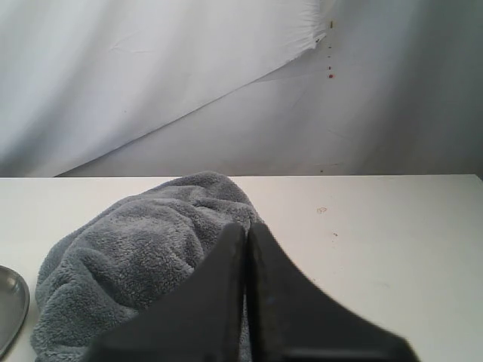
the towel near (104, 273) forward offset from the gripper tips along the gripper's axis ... 0.189 m
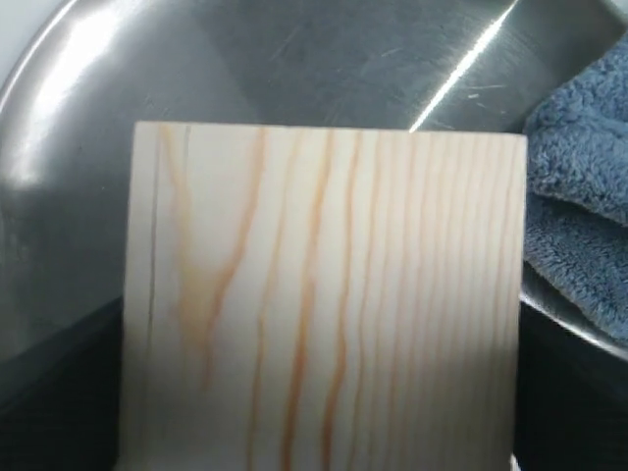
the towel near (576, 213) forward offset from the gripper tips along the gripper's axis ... 0.047 m
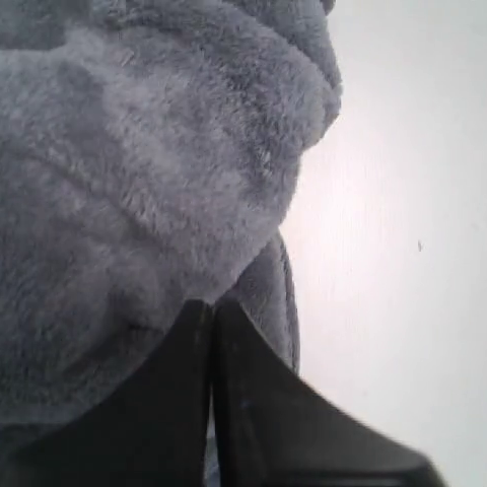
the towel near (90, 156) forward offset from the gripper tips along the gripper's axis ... 0.058 m
